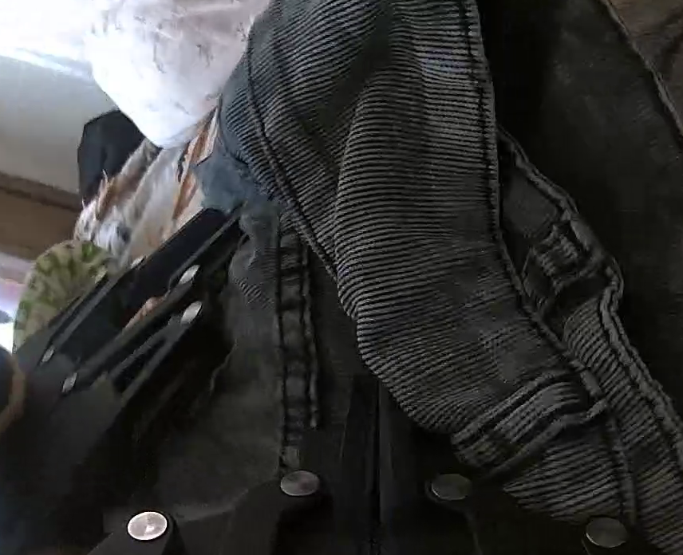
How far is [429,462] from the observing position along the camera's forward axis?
0.269 ft

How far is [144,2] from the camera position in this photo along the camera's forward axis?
15.00 inches

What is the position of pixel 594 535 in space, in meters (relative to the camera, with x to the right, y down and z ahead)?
(0.038, 0.040, 0.061)

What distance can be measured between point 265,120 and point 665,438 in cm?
11.7

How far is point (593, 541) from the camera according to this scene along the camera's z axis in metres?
0.059

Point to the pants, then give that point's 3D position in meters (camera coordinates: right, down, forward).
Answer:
(388, 127), at (0.009, -0.031, 0.097)

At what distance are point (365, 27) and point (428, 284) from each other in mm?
58

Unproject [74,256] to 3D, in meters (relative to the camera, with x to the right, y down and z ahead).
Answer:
(-0.398, -0.028, 0.654)

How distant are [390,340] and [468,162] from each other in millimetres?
37

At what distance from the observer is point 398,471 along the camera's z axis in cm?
8.0

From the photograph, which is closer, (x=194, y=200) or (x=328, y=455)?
(x=328, y=455)

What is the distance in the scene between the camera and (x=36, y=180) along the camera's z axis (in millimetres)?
1225

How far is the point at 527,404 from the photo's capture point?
78mm

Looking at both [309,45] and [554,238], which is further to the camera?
[309,45]

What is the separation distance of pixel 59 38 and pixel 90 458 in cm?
107.7

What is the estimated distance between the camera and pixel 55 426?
120 millimetres

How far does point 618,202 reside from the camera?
0.086 meters

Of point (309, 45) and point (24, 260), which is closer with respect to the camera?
point (309, 45)
